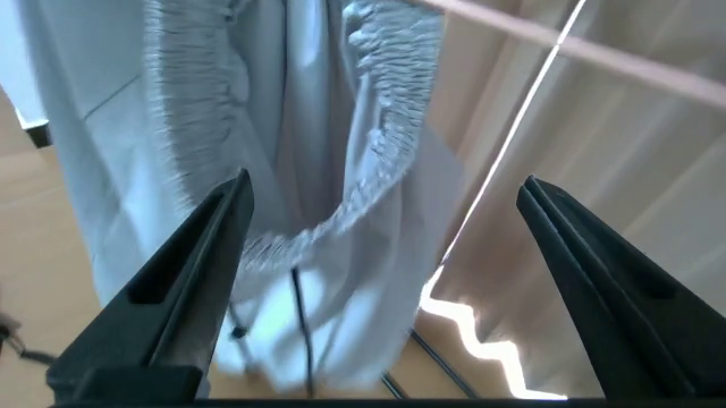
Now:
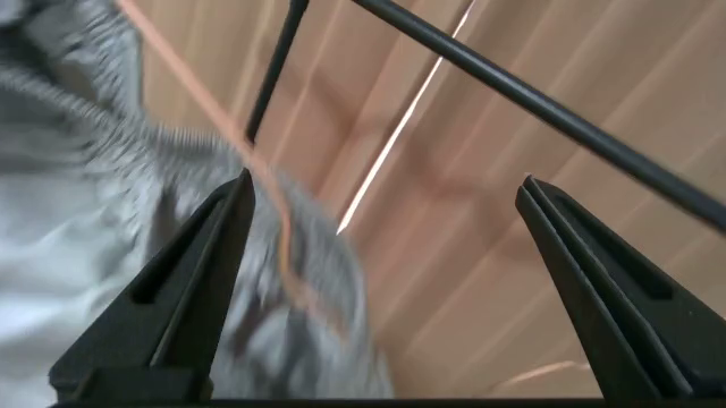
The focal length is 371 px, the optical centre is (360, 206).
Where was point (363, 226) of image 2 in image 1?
[537, 127]
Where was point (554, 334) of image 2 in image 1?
out of view
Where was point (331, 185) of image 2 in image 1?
[497, 87]
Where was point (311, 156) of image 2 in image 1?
[472, 59]
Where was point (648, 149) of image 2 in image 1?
out of view
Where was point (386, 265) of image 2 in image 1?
[567, 169]
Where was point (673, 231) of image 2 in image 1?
out of view
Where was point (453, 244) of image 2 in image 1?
[661, 131]
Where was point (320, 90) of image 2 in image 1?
out of view
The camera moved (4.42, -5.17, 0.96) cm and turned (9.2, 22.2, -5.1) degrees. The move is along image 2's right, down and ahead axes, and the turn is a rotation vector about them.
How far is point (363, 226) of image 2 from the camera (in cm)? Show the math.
In image 1: (537, 127)
Lens distortion: small
With the camera's turn undone = (537, 127) rotated by (-9.2, -22.2, 5.1) degrees = (383, 201)
Shift in y = 201 - 226 = -25 px
Pixels from centre = 201 - 206 = -5 px
Depth = (focal length * move down - pixels from centre * move ahead) / shift = (371 * (-5.17) - (-5) * 0.96) / (-25) = (-1918.07 - (-4.8)) / (-25) = -1913.27 / (-25) = 76.5 cm
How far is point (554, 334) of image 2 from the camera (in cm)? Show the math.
In image 1: out of view, so can't triangulate
Depth by eye: about 63.7 cm
